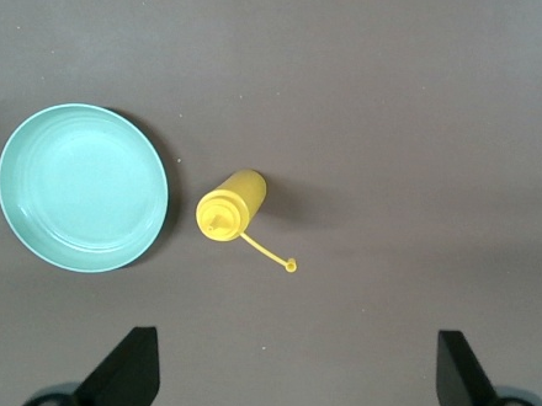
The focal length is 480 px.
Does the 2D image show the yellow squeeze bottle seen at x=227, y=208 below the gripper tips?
no
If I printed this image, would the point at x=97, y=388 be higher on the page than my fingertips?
no
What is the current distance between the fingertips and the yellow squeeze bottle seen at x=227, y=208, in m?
0.266 m
